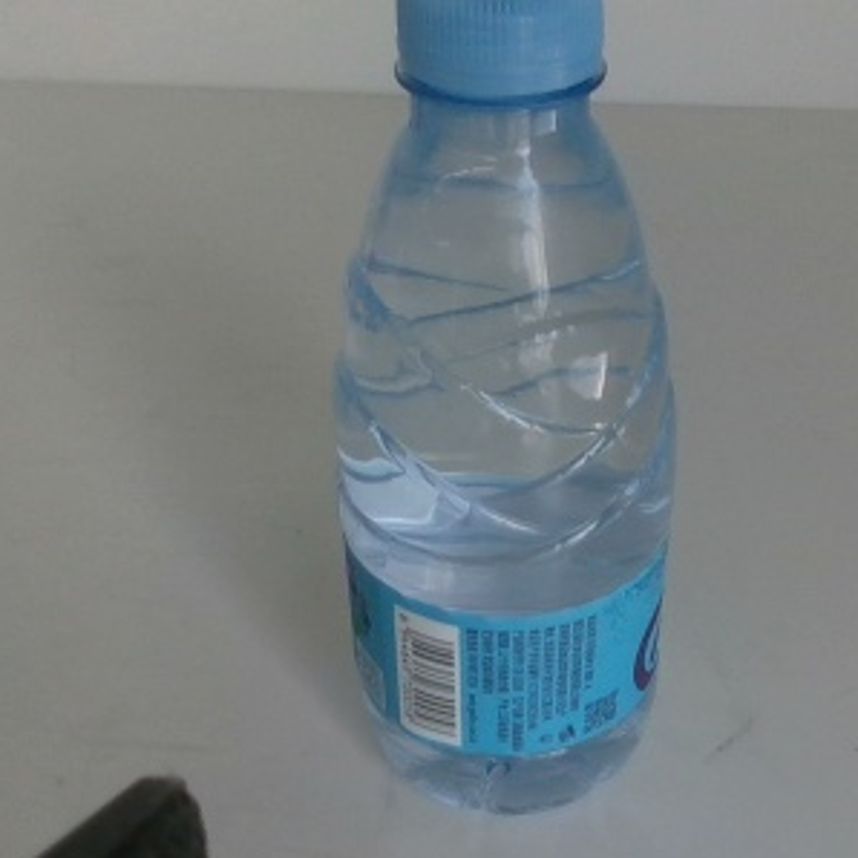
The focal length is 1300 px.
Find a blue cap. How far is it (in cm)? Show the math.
Location: (488, 47)
Opposite edges: (401, 50), (600, 50)
Size in the image = 600 − 401 = 199 px
Physical size ≈ 3.0 cm
Distance from the camera = focal length × physical size / size in the image = 1300 × 3.0 / 199 = 19.6 cm
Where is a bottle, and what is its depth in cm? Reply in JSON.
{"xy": [505, 401], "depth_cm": 21.8}
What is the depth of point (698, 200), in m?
0.53
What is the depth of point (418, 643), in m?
0.25
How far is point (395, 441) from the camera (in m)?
0.23
